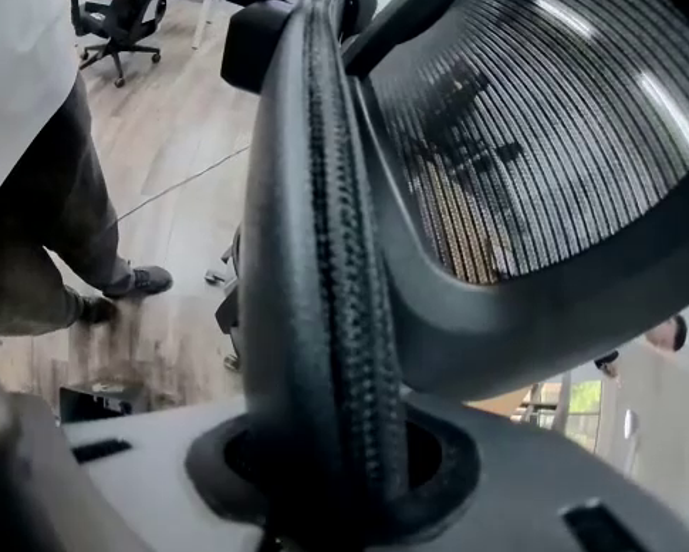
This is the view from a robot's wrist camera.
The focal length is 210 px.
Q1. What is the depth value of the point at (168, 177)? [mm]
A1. 841 millimeters

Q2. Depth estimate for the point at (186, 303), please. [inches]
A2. 31.5 inches

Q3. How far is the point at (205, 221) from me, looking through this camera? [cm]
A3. 92.2 centimeters

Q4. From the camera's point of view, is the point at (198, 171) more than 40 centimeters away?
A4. Yes

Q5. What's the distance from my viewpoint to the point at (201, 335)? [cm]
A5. 80.6 centimeters

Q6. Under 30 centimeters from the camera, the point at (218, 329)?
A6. No

